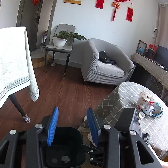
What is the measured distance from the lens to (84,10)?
1.240m

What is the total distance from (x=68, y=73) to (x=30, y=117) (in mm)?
1013

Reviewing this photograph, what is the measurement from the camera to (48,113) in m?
0.778

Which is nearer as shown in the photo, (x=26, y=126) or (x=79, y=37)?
(x=26, y=126)

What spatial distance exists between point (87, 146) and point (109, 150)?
0.179m

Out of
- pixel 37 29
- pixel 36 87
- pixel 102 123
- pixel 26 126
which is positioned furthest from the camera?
pixel 37 29

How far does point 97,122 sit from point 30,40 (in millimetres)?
2697

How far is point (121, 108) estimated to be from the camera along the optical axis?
1.021 ft

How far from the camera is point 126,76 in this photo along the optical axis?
130.1cm

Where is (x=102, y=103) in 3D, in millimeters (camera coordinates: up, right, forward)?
(-106, 104, 494)

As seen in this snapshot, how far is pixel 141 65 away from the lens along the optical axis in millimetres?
1391

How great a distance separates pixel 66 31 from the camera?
1343 mm

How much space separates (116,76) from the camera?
4.122 ft

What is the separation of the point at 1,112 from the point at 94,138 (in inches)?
37.72

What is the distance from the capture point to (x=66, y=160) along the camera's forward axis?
445 millimetres

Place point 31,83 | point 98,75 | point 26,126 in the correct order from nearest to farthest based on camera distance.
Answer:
point 31,83 → point 26,126 → point 98,75

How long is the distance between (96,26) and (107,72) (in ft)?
3.014

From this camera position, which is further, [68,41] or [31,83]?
[68,41]

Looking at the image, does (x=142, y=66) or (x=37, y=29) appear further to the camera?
(x=37, y=29)

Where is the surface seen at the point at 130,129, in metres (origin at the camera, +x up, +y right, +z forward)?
(-0.069, 0.076, 0.114)

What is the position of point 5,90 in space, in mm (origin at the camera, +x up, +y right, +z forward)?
(-23, -314, 260)

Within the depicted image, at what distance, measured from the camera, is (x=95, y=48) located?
1.100 metres

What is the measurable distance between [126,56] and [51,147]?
1.519 metres
